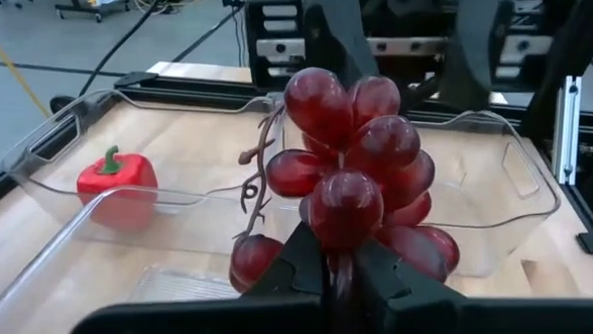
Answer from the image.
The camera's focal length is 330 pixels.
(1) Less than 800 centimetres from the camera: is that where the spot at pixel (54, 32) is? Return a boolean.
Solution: true
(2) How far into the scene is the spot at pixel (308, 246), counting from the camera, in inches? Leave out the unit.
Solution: 3.2
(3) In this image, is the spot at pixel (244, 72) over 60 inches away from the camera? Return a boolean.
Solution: false
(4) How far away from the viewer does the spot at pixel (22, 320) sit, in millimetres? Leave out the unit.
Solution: 302
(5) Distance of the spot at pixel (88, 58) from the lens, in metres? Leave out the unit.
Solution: 3.016
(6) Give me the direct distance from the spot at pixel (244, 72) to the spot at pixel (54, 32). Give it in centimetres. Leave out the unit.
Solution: 399.8
